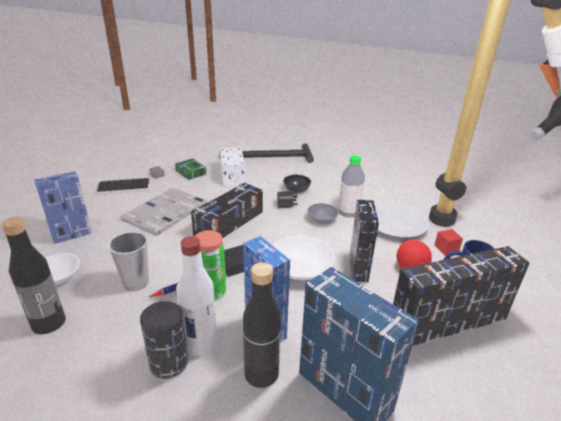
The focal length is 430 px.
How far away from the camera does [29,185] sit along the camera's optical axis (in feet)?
4.199

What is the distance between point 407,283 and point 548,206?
778 millimetres

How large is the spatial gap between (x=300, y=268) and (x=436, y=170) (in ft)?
2.343

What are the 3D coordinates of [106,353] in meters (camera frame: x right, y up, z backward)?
(-0.310, -0.255, -0.774)

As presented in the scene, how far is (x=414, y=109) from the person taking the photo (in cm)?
198.4

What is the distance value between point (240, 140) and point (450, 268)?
1027 millimetres

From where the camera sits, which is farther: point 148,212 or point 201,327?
point 148,212

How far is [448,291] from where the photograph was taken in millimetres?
748

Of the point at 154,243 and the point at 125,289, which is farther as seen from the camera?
the point at 154,243

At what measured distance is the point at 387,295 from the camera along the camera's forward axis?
36.14 inches

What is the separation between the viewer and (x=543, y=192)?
4.357ft

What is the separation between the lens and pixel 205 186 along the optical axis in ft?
4.276

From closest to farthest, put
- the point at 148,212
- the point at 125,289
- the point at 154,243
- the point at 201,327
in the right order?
the point at 201,327 → the point at 125,289 → the point at 154,243 → the point at 148,212

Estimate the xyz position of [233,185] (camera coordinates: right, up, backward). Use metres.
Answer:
(-0.143, 0.075, -1.305)

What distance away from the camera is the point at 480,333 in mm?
831

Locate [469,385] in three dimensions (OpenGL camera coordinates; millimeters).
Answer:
(325, -300, -732)

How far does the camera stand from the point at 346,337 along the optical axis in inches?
24.06

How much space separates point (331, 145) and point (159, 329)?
1.086m

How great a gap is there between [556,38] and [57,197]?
3.978 ft

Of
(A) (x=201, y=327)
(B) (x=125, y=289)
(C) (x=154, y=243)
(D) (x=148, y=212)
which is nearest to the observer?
(A) (x=201, y=327)

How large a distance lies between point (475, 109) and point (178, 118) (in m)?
1.199

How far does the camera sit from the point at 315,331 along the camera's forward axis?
0.664 meters

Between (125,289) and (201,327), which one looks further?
(125,289)
